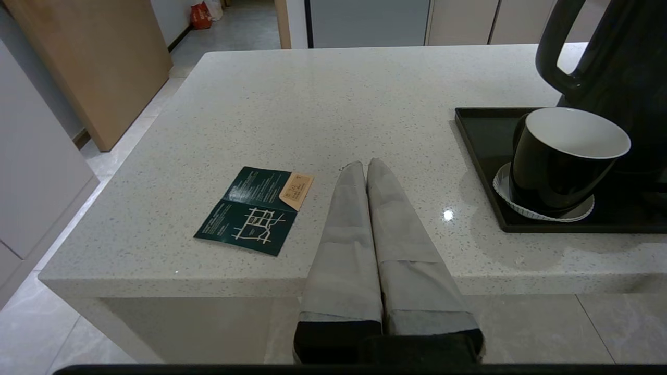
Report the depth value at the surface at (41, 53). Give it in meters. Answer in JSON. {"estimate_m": 1.326}
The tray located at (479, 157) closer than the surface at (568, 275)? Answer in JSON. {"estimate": false}
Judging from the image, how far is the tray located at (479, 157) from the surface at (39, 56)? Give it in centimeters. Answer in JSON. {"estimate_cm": 173.7}
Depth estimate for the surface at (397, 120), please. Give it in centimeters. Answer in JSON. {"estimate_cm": 53.4}
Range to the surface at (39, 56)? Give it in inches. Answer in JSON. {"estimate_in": 54.0}
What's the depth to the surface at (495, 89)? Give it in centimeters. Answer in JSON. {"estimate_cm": 59.3}
